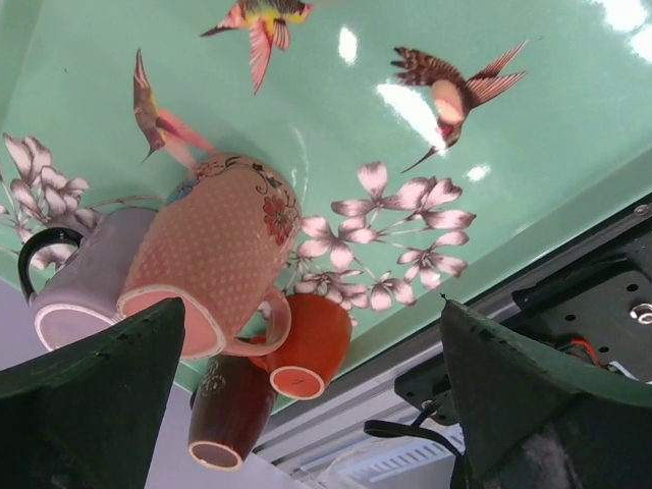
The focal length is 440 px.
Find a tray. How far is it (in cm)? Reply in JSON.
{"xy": [611, 73], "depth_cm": 20.4}
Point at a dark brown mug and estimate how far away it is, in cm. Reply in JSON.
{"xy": [233, 394], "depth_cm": 33.3}
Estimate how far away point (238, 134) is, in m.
0.255
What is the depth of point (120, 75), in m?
0.247
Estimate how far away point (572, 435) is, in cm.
7.0
